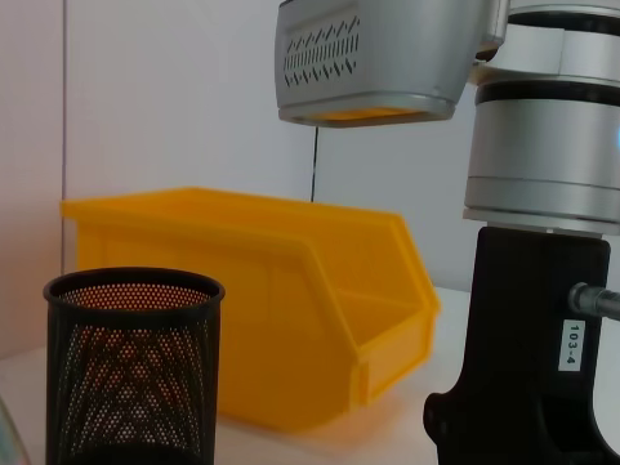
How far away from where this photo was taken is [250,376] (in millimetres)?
465

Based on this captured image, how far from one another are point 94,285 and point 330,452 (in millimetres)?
165

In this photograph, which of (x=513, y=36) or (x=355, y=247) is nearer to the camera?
(x=513, y=36)

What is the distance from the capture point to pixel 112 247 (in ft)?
1.629

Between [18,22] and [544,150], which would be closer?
[544,150]

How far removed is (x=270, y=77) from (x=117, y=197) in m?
0.315

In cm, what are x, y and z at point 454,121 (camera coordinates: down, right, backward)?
(-12.0, 15.6, -85.6)

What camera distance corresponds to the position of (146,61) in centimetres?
64.4

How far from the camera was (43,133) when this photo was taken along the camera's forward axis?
559 millimetres

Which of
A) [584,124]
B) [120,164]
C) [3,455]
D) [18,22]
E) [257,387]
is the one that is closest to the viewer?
[3,455]

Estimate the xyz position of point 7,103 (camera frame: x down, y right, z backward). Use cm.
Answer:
(-8.7, -20.4, -52.8)

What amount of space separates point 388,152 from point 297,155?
0.341ft

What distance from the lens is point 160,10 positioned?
0.650 m

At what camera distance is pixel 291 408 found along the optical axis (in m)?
0.456

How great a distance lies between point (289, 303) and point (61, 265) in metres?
0.236

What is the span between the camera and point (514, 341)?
26.7 cm

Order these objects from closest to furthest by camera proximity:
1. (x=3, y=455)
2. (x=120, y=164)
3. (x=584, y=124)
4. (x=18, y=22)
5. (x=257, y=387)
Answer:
(x=3, y=455) < (x=584, y=124) < (x=257, y=387) < (x=18, y=22) < (x=120, y=164)

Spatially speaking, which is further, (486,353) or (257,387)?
(257,387)

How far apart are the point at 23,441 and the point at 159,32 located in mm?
359

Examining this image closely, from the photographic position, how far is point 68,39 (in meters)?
0.567

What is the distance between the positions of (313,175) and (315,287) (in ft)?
1.703

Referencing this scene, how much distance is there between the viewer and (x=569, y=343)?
0.263 meters

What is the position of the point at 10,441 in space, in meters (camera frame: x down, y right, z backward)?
(0.038, -0.054, -0.141)
